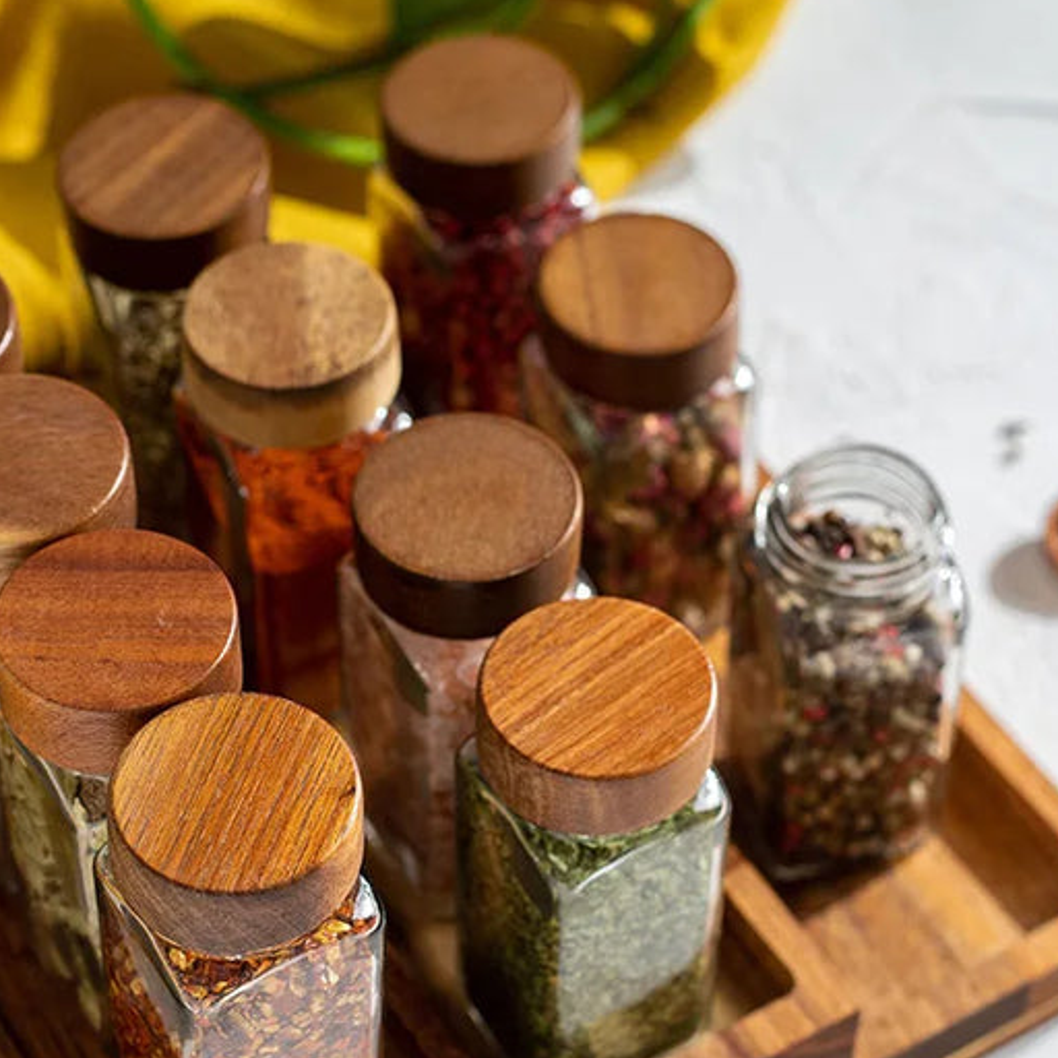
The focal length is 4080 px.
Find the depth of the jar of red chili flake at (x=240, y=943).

approx. 27.9in

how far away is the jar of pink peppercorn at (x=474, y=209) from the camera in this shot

approx. 33.9in

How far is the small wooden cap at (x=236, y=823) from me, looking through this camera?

approx. 27.9in

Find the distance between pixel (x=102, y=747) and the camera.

approx. 28.9in

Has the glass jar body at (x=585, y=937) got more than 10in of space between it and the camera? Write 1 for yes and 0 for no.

1

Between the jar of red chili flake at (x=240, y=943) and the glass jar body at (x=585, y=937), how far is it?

approx. 3.4in

